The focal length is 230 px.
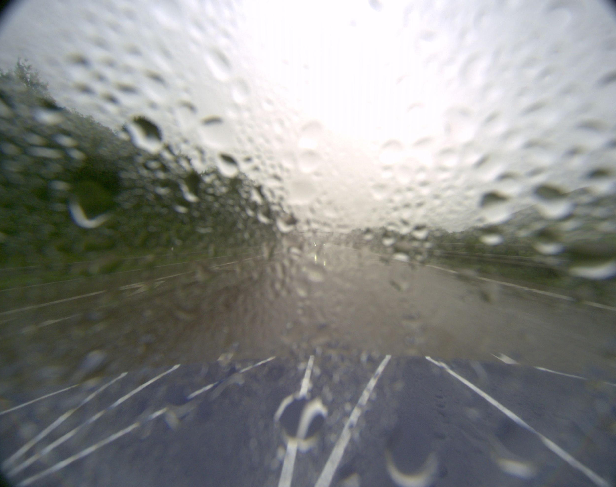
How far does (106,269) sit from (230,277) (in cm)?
1144

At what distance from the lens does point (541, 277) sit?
7457 mm

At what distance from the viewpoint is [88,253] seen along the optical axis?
17.1 meters

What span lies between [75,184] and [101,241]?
10784 mm

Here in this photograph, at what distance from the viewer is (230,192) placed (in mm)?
52171

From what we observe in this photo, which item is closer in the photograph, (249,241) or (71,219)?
(71,219)

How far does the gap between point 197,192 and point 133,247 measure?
1890 cm

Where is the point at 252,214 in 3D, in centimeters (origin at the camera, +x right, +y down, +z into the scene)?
(-1752, -906, 7078)

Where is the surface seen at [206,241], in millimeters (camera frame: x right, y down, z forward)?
(-15019, -301, 33487)

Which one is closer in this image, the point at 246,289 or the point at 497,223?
the point at 246,289

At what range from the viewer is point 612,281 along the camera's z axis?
19.1 ft

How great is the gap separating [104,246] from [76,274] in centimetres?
681

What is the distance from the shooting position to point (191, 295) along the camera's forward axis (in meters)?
7.31

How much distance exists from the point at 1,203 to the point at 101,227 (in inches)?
189

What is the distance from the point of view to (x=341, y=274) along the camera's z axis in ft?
33.4

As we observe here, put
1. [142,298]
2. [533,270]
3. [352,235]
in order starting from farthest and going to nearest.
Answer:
[533,270], [142,298], [352,235]

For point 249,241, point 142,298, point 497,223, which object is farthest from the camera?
point 497,223

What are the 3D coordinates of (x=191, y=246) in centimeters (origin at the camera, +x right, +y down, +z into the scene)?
(-1509, 39, 2957)

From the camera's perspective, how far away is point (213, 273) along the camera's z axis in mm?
12445

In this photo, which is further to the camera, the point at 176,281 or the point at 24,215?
the point at 24,215

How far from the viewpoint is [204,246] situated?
32.4 metres

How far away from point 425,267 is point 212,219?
42517 millimetres

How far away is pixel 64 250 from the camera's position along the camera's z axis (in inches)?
631
